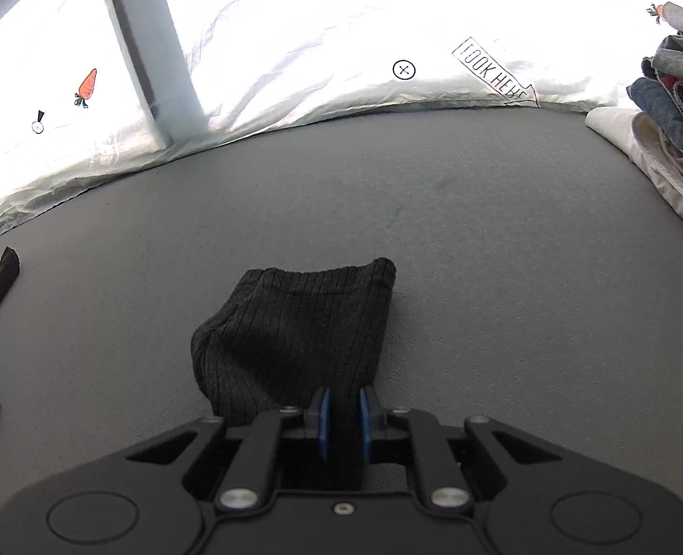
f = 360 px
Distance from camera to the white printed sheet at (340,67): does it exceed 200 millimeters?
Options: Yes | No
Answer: Yes
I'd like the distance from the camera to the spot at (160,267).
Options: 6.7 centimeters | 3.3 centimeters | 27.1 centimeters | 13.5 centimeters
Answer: 27.1 centimeters
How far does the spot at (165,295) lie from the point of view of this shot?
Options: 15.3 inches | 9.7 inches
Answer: 9.7 inches
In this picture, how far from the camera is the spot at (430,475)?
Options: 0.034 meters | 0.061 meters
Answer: 0.061 meters
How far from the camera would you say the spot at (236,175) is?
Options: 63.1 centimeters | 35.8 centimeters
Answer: 35.8 centimeters
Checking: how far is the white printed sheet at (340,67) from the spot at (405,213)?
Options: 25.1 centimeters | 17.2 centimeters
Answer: 25.1 centimeters
